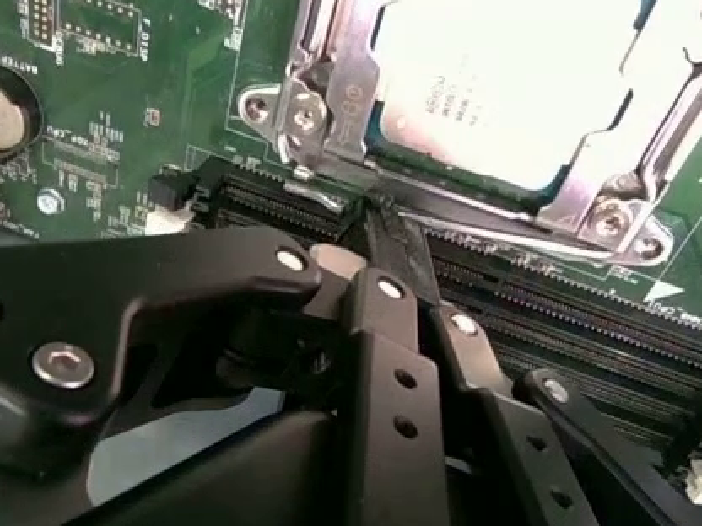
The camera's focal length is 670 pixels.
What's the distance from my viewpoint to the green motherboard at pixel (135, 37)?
6.1 inches
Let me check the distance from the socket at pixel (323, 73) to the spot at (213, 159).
1.5 inches
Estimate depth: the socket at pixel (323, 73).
5.6 inches
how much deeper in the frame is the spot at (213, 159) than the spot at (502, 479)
3.0 inches
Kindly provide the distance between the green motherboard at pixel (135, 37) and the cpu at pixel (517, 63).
3.4 inches
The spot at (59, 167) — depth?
7.0 inches
